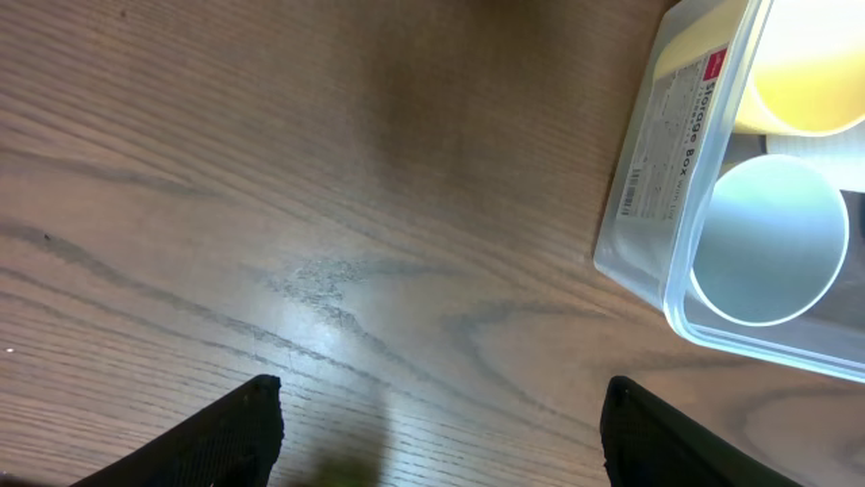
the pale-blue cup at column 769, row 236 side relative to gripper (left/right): right
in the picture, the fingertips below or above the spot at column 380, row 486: above
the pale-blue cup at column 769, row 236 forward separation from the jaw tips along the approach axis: 13cm
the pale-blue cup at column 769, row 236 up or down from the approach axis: down
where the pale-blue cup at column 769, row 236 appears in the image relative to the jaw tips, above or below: above
